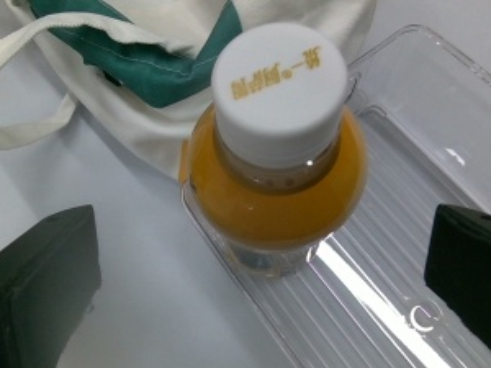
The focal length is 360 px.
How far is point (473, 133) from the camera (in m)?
0.241
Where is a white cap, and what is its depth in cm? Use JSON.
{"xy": [280, 67], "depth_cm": 7.9}
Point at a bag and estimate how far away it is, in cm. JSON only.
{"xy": [148, 46], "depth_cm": 19.1}
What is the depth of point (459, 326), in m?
0.208
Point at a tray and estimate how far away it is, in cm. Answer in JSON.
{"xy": [468, 151], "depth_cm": 23.7}
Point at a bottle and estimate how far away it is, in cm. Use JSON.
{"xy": [274, 177], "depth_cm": 9.1}
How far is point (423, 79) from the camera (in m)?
0.258
